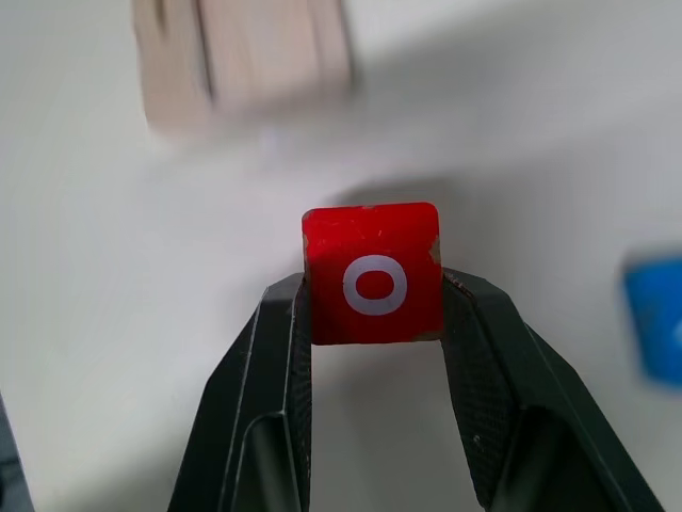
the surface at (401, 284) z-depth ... 9 cm
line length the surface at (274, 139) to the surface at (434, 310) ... 8 cm
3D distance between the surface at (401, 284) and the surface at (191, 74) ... 10 cm
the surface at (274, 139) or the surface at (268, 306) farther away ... The surface at (274, 139)
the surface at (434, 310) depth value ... 9 cm
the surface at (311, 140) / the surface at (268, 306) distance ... 7 cm
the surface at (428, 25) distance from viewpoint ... 13 cm
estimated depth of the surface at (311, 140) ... 13 cm
